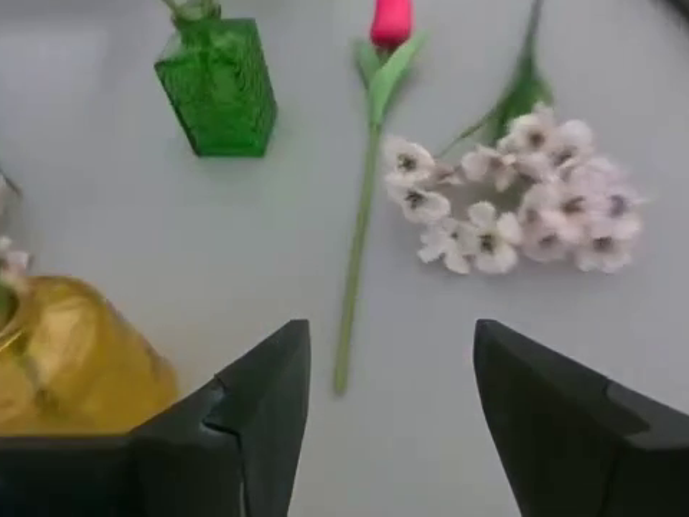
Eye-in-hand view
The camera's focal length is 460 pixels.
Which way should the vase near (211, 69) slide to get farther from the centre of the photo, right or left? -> left
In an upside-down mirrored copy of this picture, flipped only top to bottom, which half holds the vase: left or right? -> left
